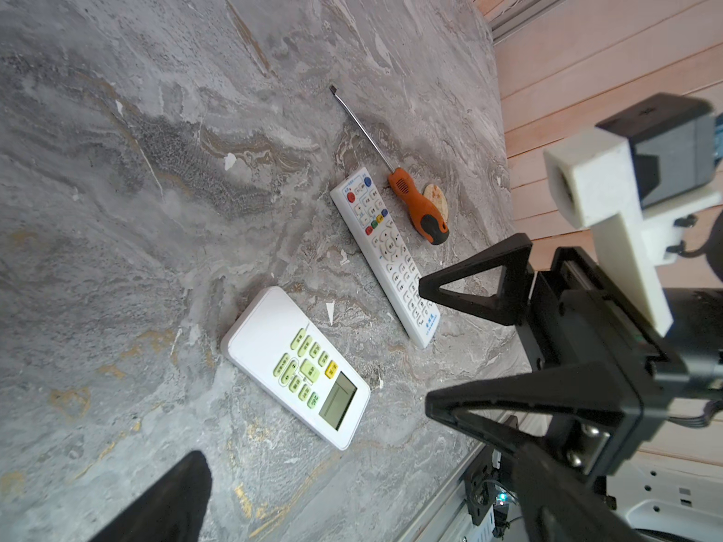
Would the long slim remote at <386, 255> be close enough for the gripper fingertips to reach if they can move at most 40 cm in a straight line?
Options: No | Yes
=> Yes
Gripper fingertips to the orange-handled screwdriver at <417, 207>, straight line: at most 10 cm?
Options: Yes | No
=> No
